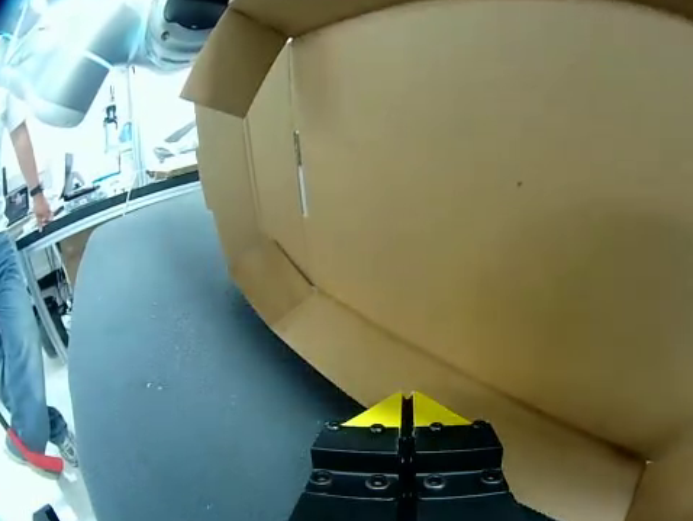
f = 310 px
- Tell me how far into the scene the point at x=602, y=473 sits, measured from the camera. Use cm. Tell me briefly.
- Roughly 5.4 centimeters.
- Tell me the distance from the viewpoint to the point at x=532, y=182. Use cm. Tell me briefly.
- It's 7.2 centimeters away.
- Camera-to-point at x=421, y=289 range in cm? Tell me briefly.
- The point at x=421, y=289 sits about 11.5 centimeters away.
